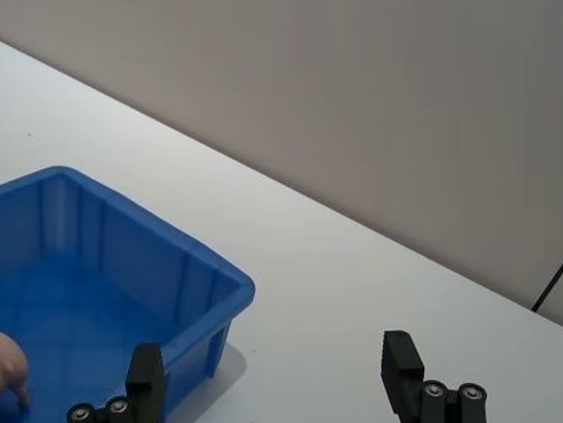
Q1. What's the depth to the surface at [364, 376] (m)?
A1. Maybe 0.372 m.

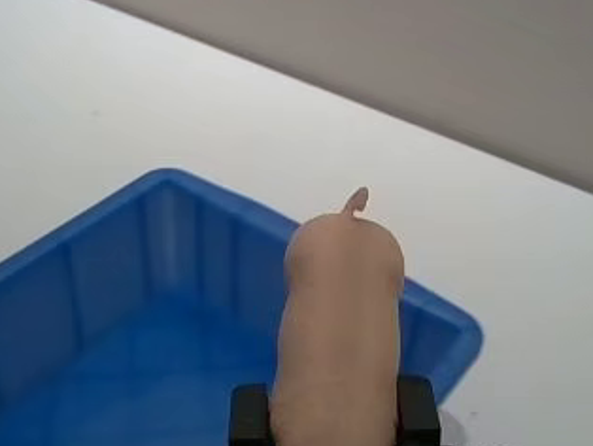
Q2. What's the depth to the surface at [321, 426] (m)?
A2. Maybe 0.155 m.

